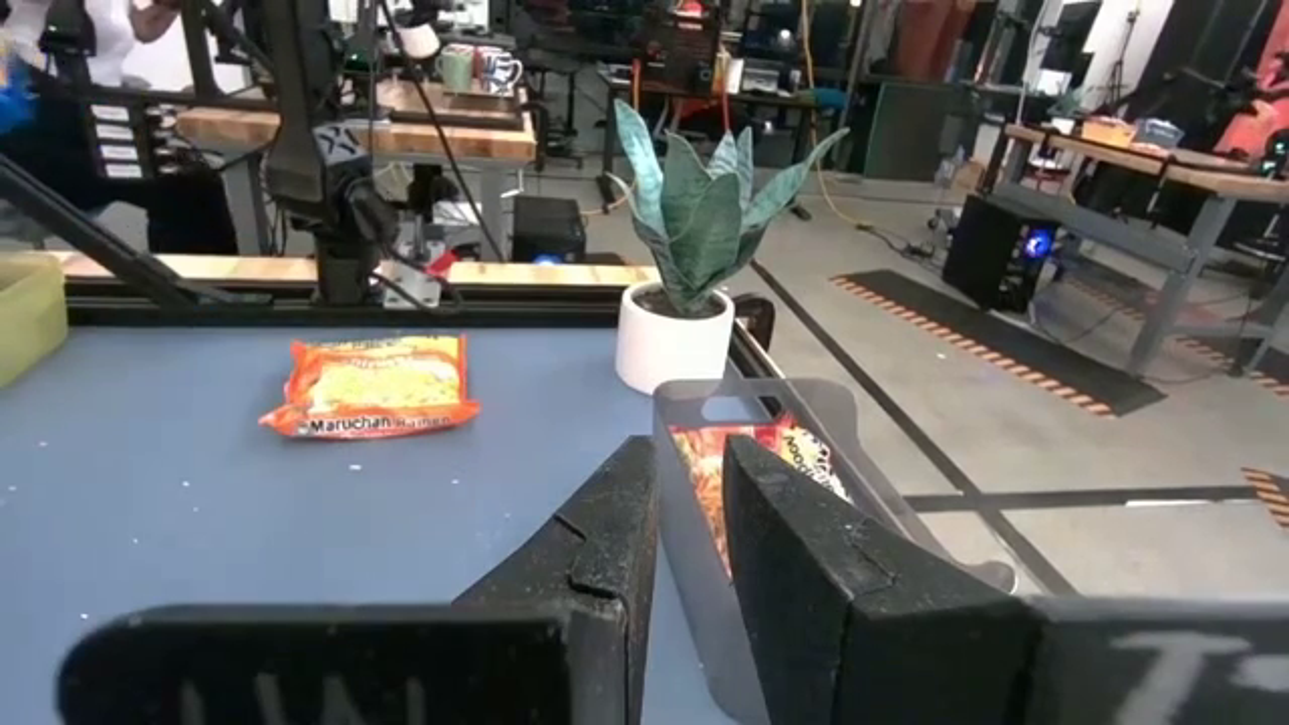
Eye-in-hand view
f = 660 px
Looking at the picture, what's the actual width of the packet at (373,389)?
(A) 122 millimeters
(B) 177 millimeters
(A) 122 millimeters
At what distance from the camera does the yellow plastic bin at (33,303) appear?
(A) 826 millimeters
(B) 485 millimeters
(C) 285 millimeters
(B) 485 millimeters
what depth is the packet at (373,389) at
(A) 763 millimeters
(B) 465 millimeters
(B) 465 millimeters
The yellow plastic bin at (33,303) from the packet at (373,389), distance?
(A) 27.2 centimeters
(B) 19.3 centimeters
(A) 27.2 centimeters
